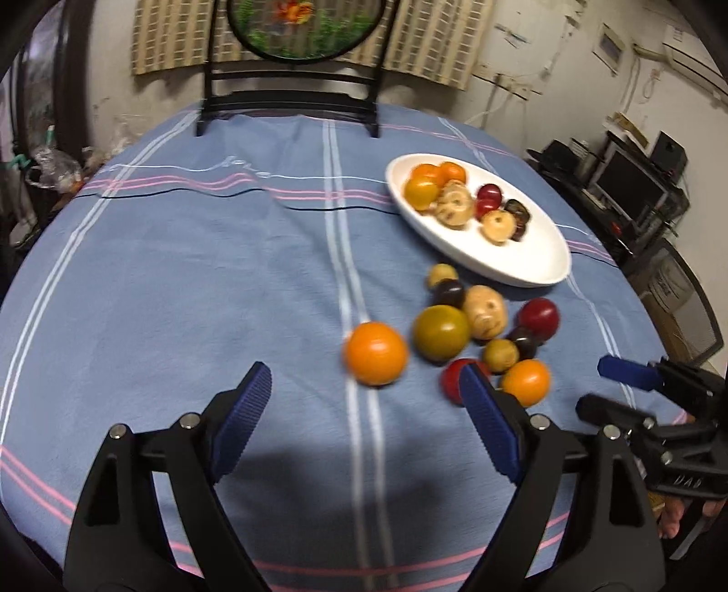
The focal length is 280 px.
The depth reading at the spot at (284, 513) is 109 millimeters.
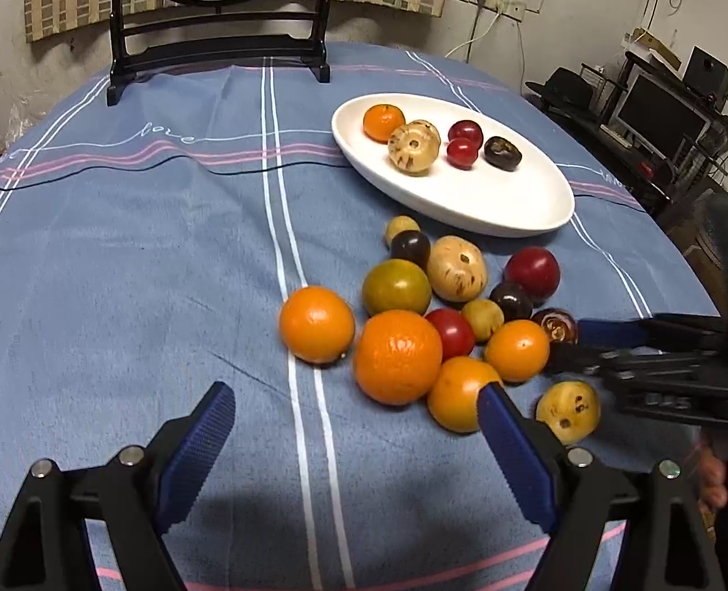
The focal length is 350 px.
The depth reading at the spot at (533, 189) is 345 millimeters.
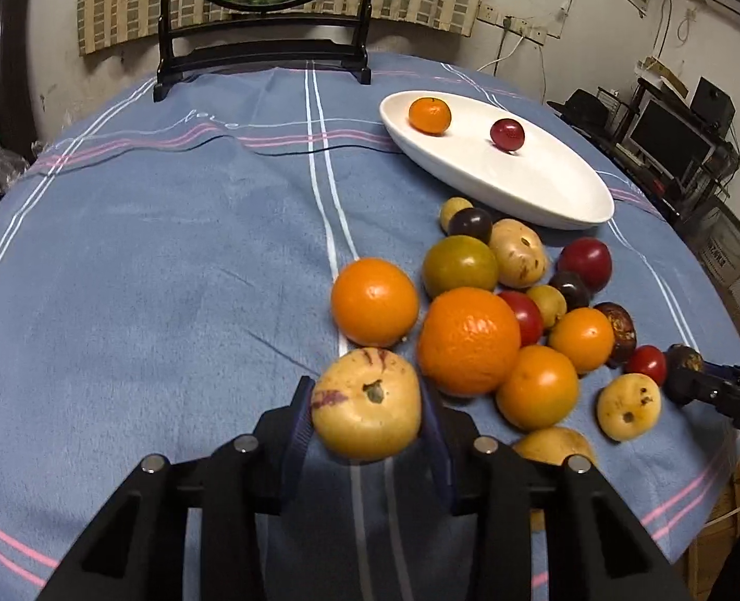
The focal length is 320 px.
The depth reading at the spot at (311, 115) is 302 millimeters.
